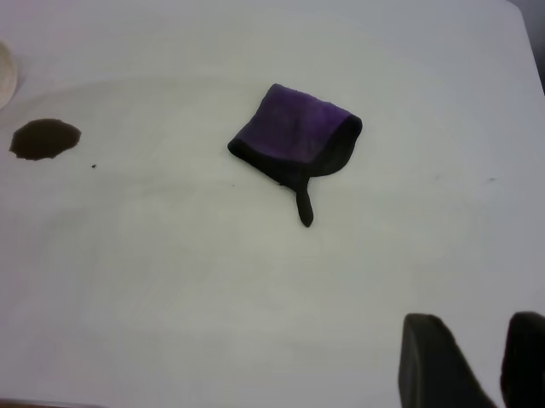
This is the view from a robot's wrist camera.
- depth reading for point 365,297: 497mm
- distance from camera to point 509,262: 521mm
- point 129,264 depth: 505mm
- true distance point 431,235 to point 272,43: 316mm
